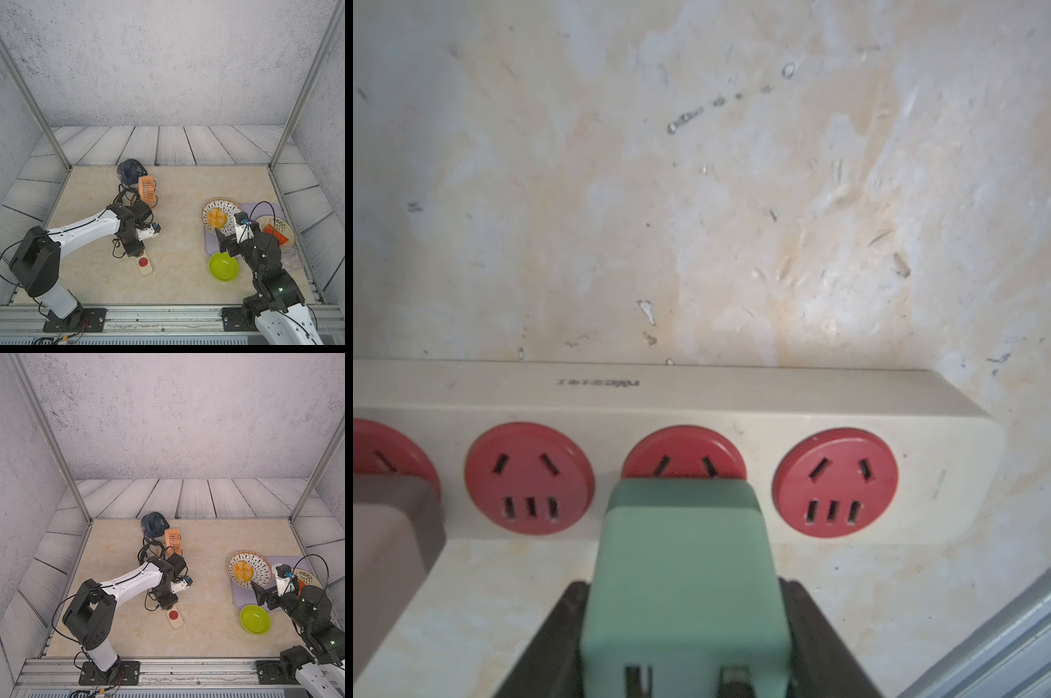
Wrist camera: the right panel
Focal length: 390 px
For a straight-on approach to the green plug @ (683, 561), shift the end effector 0.1 in right and 0.7 in up.
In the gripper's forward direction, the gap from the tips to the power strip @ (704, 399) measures 1.3 in.
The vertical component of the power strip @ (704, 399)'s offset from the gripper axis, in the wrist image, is 1.2 in up.
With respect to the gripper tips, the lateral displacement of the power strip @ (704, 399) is 0.4 in right.
